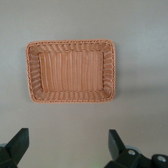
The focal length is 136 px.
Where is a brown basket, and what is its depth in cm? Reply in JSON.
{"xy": [70, 45], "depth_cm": 53.5}
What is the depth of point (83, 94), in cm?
58.5
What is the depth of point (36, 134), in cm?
64.5
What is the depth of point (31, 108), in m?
0.624
